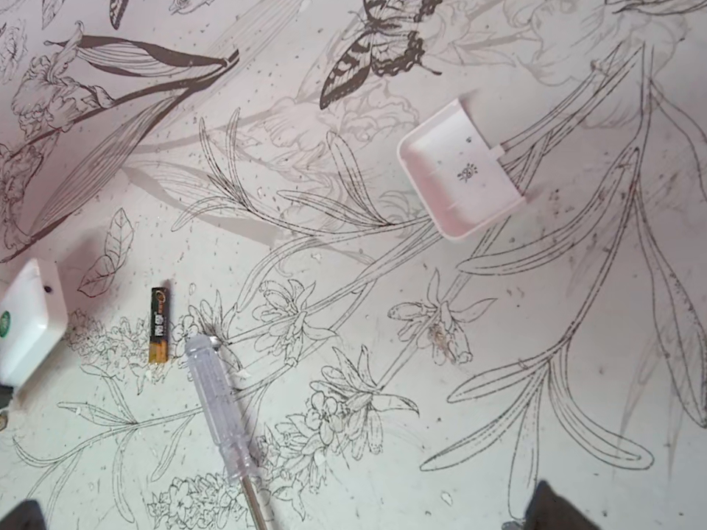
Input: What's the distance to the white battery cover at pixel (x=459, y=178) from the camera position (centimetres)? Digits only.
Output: 22.7
